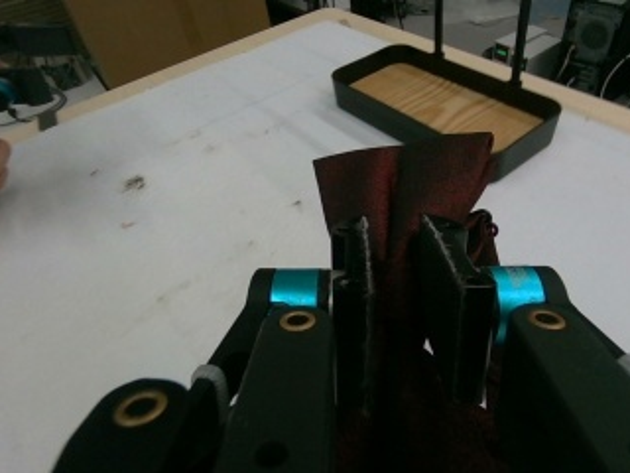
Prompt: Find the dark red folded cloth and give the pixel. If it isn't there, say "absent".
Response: <426, 172>

